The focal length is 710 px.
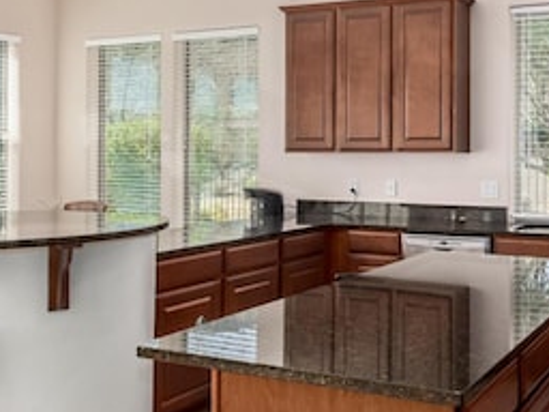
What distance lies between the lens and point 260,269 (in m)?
4.32

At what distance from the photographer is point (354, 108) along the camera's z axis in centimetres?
488

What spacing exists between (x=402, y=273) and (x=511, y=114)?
8.03ft

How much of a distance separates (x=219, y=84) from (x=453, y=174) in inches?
86.4

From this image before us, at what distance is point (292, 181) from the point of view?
5.65m

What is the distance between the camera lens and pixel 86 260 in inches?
121

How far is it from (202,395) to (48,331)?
1.25 m

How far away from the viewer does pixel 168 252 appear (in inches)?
146

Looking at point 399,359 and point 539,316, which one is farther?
point 539,316

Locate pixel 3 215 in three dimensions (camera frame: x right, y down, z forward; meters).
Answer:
(-1.26, 0.03, 3.73)

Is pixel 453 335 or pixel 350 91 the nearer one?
pixel 453 335

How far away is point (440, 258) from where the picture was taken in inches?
116

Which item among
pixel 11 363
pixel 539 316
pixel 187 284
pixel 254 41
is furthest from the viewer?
pixel 254 41

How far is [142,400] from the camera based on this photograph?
3381 millimetres

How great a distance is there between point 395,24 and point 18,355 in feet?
9.85

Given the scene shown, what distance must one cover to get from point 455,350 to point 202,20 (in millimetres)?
4900

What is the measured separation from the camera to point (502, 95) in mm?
4609

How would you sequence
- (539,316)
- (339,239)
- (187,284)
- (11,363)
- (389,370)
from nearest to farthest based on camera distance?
(389,370)
(539,316)
(11,363)
(187,284)
(339,239)

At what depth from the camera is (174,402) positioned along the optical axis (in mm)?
3801

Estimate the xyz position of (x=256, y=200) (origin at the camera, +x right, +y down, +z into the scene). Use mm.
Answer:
(-113, -51, 5514)

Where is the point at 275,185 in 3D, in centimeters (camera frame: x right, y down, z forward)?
(3, -17, 574)

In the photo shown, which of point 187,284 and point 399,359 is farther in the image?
point 187,284

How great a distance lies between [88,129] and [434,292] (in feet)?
17.0
